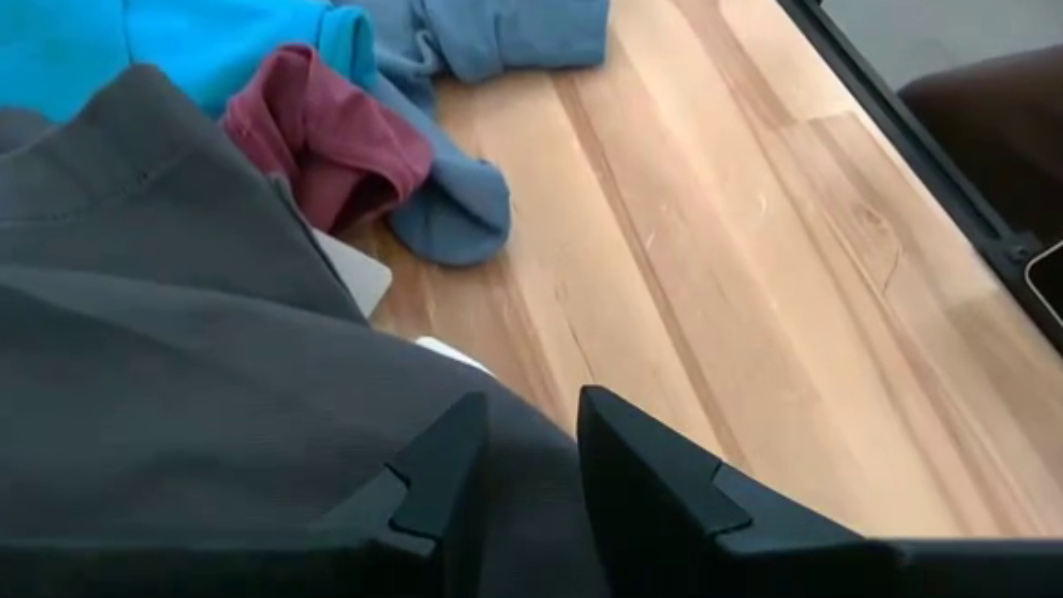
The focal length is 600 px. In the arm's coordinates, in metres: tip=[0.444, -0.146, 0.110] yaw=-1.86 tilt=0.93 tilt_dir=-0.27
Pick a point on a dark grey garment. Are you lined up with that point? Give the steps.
Dark grey garment: pixel (153, 383)
Where the gripper would land if it went straight down: (539, 431)
Error right in the picture: about -0.084 m
Error up in the picture: about 0.015 m
Picture right, in the arm's axes = (cos(yaw), sin(yaw)) = (cos(-1.86), sin(-1.86)) = (-0.285, -0.958)
Picture up, in the arm's axes = (-sin(yaw), cos(yaw)) = (0.958, -0.285)
Move = error right * picture right + error up * picture up = -0.084 * (-0.285, -0.958) + 0.015 * (0.958, -0.285) = (0.038, 0.076) m
New position = tip + move = (0.444, -0.146) + (0.038, 0.076) = (0.482, -0.070) m
Length of the move = sqrt(0.038^2 + 0.076^2) = 0.085 m
Lined up (within 0.02 m)? 0.085 >= 0.02, so no
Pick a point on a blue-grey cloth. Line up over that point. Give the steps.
Blue-grey cloth: pixel (464, 24)
Where the gripper would land if it went straight down: (539, 431)
Error right in the picture: about -0.024 m
Error up in the picture: about 0.230 m
Picture right, in the arm's axes = (cos(yaw), sin(yaw)) = (cos(-1.86), sin(-1.86)) = (-0.285, -0.958)
Picture up, in the arm's axes = (-sin(yaw), cos(yaw)) = (0.958, -0.285)
Move = error right * picture right + error up * picture up = -0.024 * (-0.285, -0.958) + 0.230 * (0.958, -0.285) = (0.227, -0.043) m
New position = tip + move = (0.444, -0.146) + (0.227, -0.043) = (0.671, -0.189) m
Length of the move = sqrt(0.227^2 + (-0.043)^2) = 0.231 m
Lined up already (within 0.02 m)? 0.231 >= 0.02, so no
